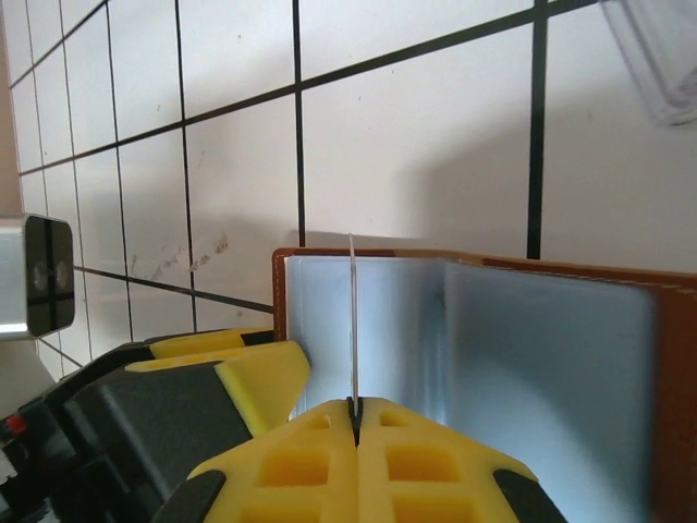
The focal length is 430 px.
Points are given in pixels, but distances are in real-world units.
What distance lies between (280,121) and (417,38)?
74mm

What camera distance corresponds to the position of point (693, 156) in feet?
0.324

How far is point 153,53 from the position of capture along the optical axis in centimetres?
26.5

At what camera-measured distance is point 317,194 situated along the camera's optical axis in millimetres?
182

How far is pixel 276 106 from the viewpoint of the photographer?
19.4cm

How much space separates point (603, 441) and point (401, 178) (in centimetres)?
10.0

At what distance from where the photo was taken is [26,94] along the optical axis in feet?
1.511

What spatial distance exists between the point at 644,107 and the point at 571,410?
79mm

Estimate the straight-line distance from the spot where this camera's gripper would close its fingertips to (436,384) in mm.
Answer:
59

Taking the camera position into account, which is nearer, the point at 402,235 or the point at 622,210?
the point at 622,210

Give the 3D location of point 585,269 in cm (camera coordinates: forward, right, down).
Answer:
(11.5, 6.4, 0.1)

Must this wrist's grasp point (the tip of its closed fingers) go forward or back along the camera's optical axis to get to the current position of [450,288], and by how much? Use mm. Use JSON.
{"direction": "forward", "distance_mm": 44}

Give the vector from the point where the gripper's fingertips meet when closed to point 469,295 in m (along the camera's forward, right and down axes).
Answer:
(0.039, 0.035, -0.025)

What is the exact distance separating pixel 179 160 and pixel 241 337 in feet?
0.412

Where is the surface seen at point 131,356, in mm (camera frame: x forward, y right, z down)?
(177, -90, 37)

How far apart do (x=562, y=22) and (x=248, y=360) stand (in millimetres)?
139

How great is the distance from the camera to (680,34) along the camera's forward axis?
98 mm

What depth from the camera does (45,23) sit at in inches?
15.61

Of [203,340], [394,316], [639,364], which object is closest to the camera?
[639,364]

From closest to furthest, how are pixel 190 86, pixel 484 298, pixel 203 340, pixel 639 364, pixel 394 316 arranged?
pixel 639 364
pixel 484 298
pixel 394 316
pixel 203 340
pixel 190 86

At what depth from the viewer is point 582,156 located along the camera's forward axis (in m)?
0.114

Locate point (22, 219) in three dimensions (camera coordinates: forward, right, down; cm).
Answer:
(14.3, -11.0, -1.6)

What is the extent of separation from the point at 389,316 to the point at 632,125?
90mm

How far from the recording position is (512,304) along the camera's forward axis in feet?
0.405

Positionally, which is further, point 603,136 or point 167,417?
point 167,417

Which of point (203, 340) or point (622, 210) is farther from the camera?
point (203, 340)

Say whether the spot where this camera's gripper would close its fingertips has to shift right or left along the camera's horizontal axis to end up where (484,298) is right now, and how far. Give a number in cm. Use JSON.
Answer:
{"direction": "right", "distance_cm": 3.9}
